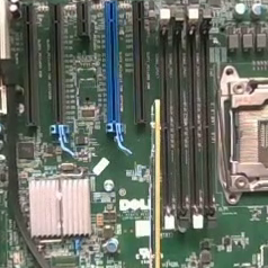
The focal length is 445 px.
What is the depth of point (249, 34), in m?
0.333
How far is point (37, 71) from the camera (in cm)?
33.6
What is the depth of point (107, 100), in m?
0.332
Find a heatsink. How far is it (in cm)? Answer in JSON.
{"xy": [61, 208], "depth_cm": 33.2}
